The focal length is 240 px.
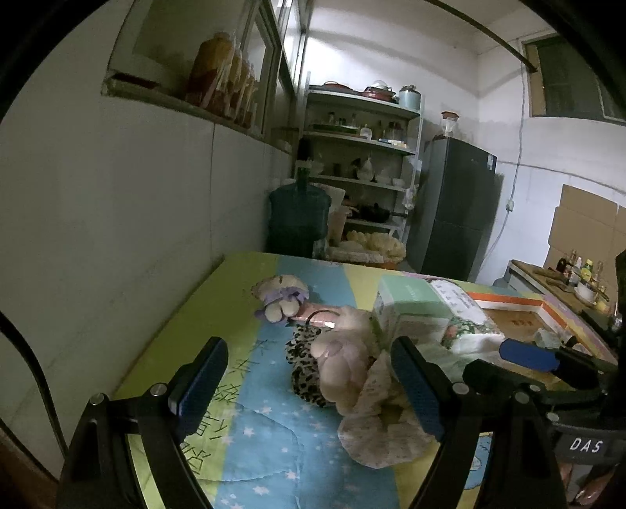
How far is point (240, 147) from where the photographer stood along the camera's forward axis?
0.484 meters

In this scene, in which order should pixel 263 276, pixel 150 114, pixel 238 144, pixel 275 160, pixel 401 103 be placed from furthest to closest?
1. pixel 401 103
2. pixel 275 160
3. pixel 238 144
4. pixel 263 276
5. pixel 150 114

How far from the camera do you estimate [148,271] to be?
0.228 m

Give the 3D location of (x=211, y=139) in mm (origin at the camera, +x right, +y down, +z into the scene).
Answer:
(-165, -223, 329)

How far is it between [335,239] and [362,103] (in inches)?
50.30

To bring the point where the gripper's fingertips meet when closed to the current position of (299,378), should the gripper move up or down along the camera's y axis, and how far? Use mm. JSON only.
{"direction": "down", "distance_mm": 59}

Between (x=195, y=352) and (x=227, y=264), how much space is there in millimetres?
231

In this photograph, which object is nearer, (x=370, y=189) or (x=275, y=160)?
(x=275, y=160)

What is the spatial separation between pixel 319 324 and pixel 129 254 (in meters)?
0.227

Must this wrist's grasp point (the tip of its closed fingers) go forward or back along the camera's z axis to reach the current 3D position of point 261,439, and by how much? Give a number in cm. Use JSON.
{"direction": "forward", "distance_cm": 2.2}

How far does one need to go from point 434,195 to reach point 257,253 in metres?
1.833

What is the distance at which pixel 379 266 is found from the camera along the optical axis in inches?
41.57

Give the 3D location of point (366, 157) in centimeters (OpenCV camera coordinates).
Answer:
(51.1, -105.4, 197.0)

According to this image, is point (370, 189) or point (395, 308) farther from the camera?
point (370, 189)

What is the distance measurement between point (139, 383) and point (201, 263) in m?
0.244

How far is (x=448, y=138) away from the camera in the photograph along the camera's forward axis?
1.447 meters

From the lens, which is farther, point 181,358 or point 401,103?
point 401,103

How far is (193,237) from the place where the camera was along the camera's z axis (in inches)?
13.40

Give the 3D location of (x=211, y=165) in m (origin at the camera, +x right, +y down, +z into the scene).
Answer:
(-0.171, -0.186, 0.359)

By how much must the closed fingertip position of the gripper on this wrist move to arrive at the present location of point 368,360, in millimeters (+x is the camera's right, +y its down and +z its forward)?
(48, 37, 56)

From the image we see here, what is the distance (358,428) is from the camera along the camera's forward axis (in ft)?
0.516

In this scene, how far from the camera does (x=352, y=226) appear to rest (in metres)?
2.039

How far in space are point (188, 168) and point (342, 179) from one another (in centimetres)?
177.6

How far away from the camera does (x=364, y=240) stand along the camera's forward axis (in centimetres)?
142.2

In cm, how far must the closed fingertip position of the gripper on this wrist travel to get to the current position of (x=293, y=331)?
13.1

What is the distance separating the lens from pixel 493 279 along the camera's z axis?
5.837ft

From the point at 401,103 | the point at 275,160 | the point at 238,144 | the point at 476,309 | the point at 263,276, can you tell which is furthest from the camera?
the point at 401,103
